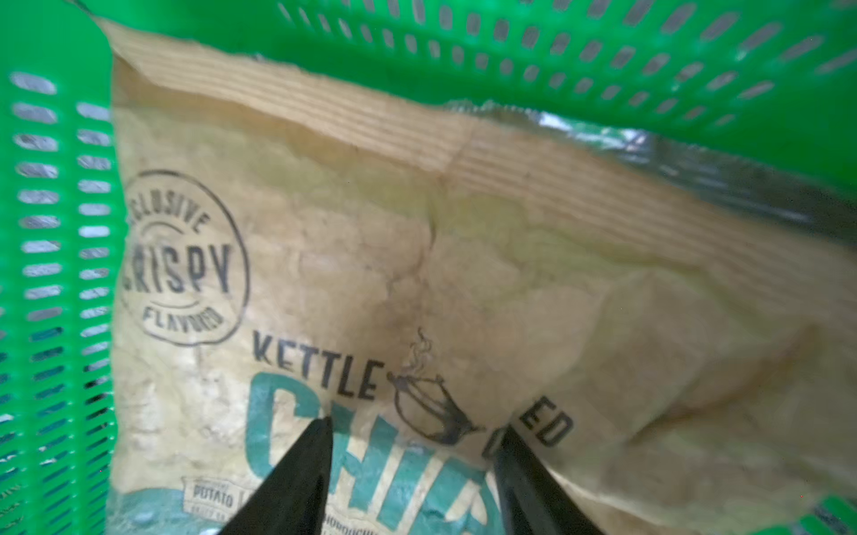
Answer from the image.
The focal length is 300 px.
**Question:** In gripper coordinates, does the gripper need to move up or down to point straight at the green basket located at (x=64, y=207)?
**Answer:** up

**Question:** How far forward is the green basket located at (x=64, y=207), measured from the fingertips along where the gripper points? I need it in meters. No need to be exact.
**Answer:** 0.02 m

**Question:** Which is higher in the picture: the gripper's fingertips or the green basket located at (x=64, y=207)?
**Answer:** the green basket located at (x=64, y=207)

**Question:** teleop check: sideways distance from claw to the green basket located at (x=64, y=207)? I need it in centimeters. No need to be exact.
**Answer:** 10 cm to the left

